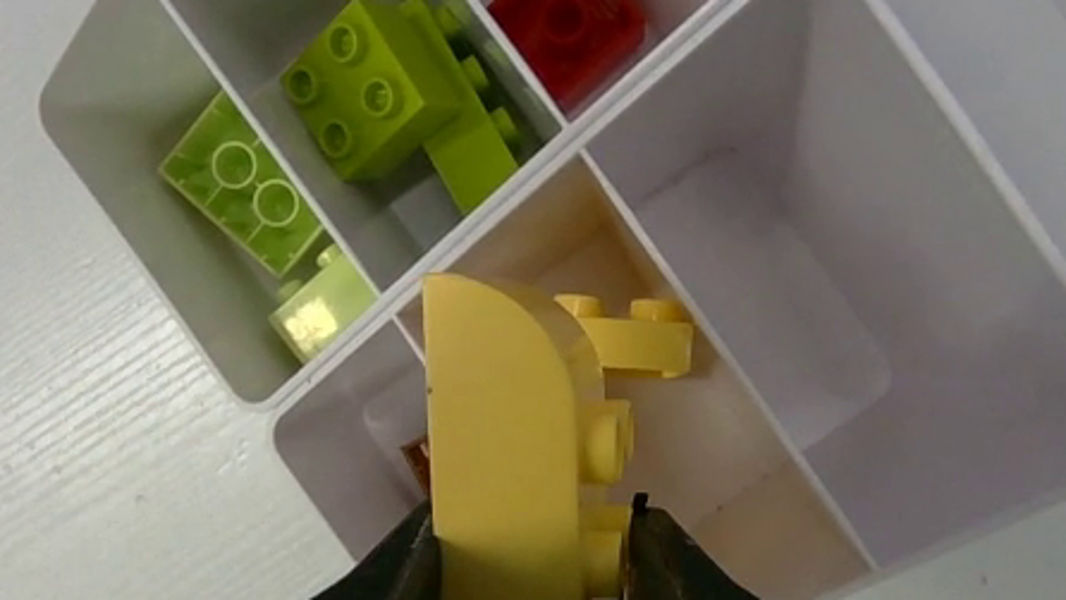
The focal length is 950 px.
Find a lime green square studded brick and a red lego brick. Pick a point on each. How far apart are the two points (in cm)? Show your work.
Lime green square studded brick: at (221, 168), depth ≈ 26.2 cm
Red lego brick: at (565, 13), depth ≈ 25.2 cm
Gap across the image ≈ 10.3 cm
Depth gap = 26.2 - 25.2 = 1.0 cm
Distance = √(gap across the image² + depth gap²) = √(10.3² + 1.0²) = 10.3 cm
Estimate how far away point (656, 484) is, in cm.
27.7
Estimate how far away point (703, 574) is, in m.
0.109
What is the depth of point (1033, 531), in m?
0.273
